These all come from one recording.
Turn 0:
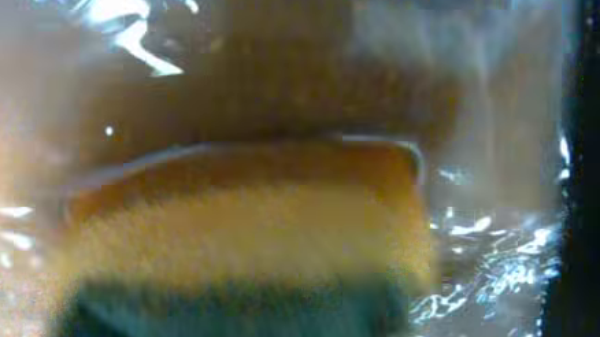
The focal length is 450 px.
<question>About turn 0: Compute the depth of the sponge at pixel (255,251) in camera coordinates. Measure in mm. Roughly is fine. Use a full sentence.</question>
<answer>The estimated depth of the sponge at pixel (255,251) from the camera is 76 millimetres.</answer>
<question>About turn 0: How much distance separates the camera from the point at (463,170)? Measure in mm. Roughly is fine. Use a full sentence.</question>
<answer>The scene depth at the point at (463,170) is 83 millimetres.</answer>
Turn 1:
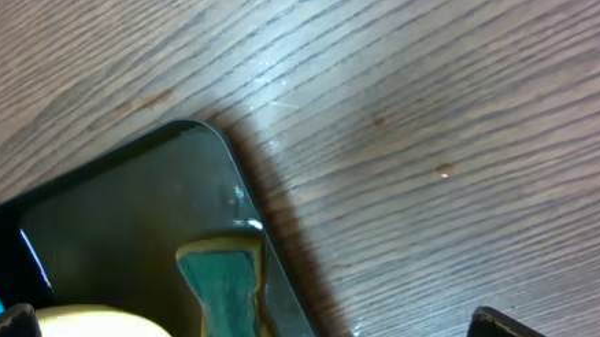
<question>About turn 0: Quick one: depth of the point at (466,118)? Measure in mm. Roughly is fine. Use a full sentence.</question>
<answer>Seen from the camera, the point at (466,118) lies at a depth of 78 millimetres.</answer>
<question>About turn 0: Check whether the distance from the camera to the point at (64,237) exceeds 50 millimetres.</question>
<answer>Yes.</answer>
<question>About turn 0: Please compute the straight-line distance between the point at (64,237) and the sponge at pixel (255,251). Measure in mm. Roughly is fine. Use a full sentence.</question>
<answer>The Euclidean distance from the point at (64,237) to the sponge at pixel (255,251) measures 38 millimetres.</answer>
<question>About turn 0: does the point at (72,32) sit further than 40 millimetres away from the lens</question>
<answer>Yes.</answer>
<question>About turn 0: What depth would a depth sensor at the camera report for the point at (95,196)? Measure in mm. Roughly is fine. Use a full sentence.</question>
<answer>The point at (95,196) lies at roughly 79 millimetres from the camera.</answer>
